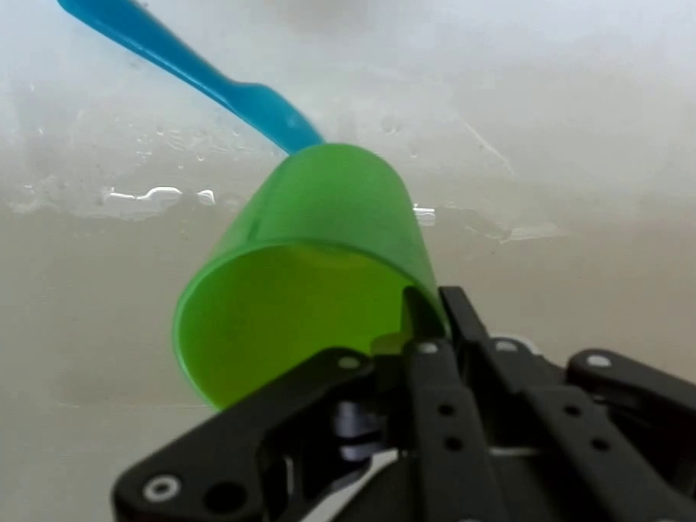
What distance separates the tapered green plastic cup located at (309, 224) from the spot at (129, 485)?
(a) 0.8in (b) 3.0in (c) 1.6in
b
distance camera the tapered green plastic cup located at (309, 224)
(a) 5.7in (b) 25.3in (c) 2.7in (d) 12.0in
a
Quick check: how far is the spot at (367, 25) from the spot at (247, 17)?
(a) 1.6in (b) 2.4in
b
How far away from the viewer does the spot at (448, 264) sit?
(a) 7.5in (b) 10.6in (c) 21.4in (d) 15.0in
d
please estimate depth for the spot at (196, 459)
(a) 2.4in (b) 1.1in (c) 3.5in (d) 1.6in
c
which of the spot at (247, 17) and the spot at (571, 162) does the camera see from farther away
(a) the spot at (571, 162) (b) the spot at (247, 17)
a
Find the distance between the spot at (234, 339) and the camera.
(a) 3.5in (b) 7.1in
b
